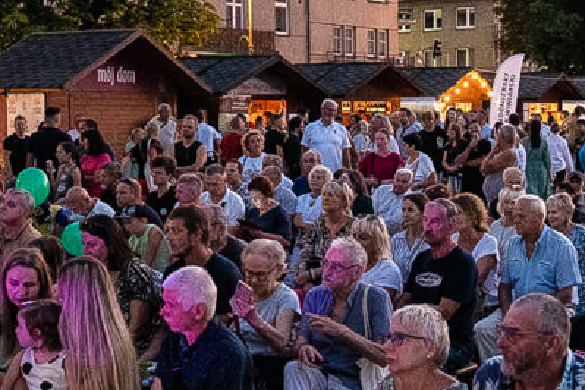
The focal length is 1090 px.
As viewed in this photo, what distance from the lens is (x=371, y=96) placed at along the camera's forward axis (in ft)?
108

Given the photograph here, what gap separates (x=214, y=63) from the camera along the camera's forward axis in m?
28.7

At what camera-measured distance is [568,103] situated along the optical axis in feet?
136

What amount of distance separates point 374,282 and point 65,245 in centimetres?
257

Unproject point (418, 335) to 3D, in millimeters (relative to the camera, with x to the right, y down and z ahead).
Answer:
(483, 538, 4139)

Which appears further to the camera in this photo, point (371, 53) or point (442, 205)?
point (371, 53)

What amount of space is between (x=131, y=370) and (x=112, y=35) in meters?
18.1

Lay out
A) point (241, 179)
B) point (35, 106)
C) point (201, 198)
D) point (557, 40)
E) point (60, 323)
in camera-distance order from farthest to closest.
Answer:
1. point (557, 40)
2. point (35, 106)
3. point (241, 179)
4. point (201, 198)
5. point (60, 323)

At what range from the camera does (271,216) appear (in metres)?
9.59

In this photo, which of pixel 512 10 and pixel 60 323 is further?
pixel 512 10

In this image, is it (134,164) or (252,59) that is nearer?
(134,164)

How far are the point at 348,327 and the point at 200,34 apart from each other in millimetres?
28568

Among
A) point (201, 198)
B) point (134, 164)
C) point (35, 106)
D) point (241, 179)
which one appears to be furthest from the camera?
point (35, 106)

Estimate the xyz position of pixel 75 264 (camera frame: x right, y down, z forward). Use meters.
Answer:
(-1.00, 0.33, 5.18)

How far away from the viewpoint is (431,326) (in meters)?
4.17

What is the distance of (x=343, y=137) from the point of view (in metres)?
14.6

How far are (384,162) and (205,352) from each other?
26.7ft

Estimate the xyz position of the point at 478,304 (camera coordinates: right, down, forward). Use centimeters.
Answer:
(135, 79, 780)

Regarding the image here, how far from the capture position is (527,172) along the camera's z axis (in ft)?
44.2

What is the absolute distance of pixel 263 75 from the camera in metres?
28.1

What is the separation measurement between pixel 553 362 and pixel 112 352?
2259 mm

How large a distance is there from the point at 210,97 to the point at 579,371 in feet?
73.3

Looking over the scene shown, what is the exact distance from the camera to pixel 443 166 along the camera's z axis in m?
15.2
